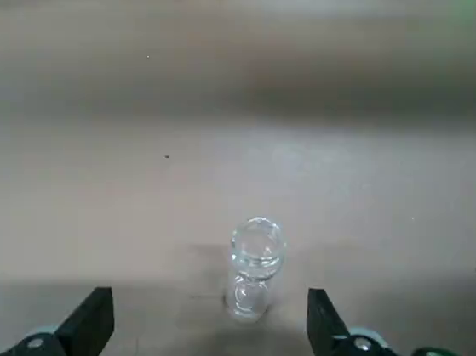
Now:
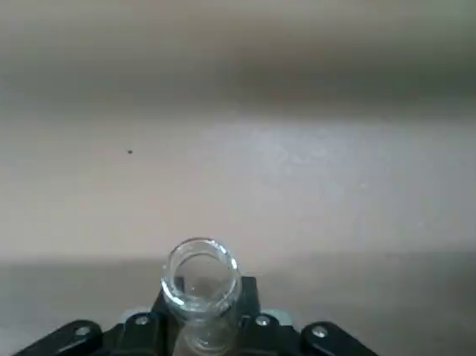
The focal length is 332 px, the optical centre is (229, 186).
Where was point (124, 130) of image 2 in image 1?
[162, 139]
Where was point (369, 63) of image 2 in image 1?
[370, 84]
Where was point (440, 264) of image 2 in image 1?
[427, 251]
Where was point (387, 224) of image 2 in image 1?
[383, 218]
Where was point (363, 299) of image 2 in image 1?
[363, 277]
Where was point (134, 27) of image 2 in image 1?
[165, 52]
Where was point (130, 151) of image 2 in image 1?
[168, 157]
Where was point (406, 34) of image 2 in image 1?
[402, 59]
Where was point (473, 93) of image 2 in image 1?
[460, 111]
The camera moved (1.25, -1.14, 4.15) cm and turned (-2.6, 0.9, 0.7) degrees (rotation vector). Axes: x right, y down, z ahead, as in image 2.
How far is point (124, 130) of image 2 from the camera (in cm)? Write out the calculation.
In image 1: (162, 139)
Lens distortion: small
With the camera's turn undone = (162, 139) rotated by (2.6, -0.9, -0.7) degrees = (155, 124)
Disparity in x = 155 - 124 = 31 px
Pixels from centre = 155 - 229 = -74 px
Depth = (focal length × move right - pixels from centre × move ahead) / disparity = (332 × 1.25 - (-74) × 4.15) / 31 = (415 - (-307.1)) / 31 = 722.1 / 31 = 23.3 cm
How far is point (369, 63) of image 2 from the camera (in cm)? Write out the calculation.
In image 1: (370, 84)
Lens distortion: small
With the camera's turn undone = (370, 84) rotated by (2.6, -0.9, -0.7) degrees = (365, 66)
Disparity in x = 365 - 369 = -4 px, too small to triangulate
Estimated depth ≈ 28.3 cm
